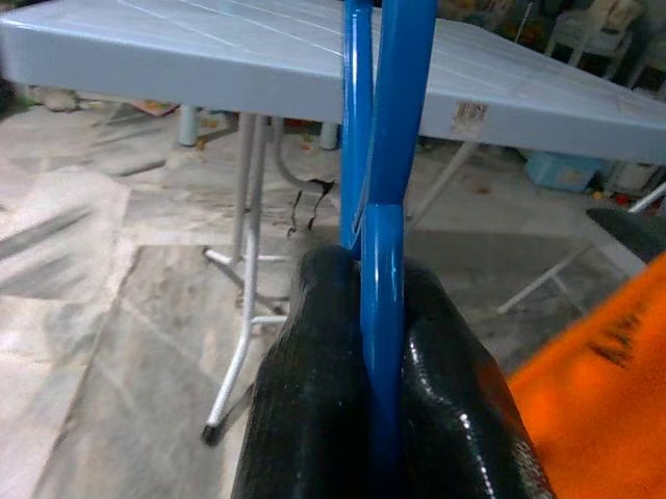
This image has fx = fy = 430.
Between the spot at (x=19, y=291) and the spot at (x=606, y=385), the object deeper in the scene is the spot at (x=19, y=291).
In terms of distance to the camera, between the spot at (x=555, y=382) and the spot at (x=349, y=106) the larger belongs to the spot at (x=555, y=382).
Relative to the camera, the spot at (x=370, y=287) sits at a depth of 2.5 inches.
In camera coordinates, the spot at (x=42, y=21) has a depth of 11.7 inches.
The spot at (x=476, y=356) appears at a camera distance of 2.4 inches.
